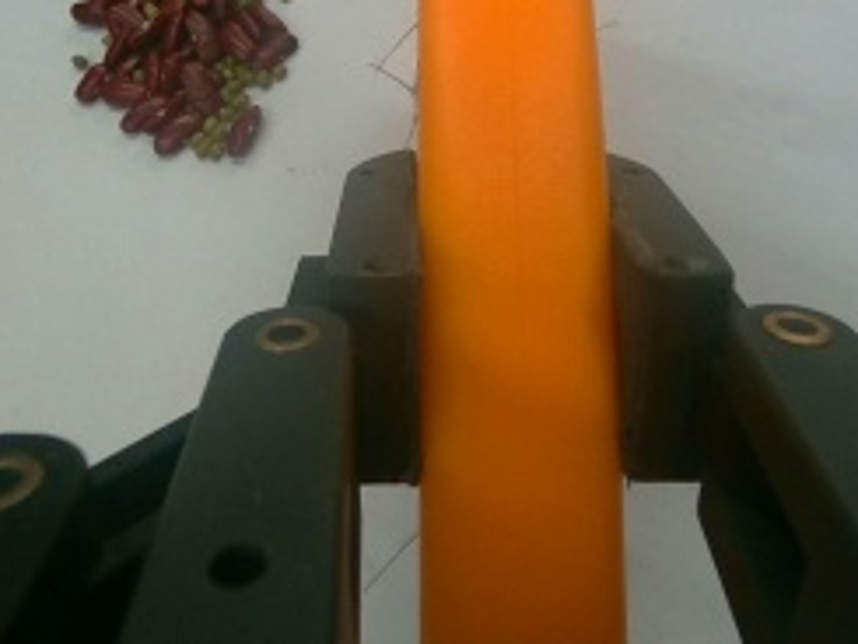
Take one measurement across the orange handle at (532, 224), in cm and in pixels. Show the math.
True size: about 2.0 cm
Endpoints: (421, 224), (607, 224)
Apparent size = 607 - 421 = 186 px
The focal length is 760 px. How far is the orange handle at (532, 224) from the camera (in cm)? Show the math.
Distance = focal length * true size / apparent size = 760 * 2.0 / 186 = 8.2 cm
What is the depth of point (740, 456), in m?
0.071
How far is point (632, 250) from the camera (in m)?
0.080
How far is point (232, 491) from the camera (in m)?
0.053
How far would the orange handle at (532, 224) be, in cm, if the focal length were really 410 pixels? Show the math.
Distance = focal length * true size / apparent size = 410 * 2.0 / 186 = 4.4 cm
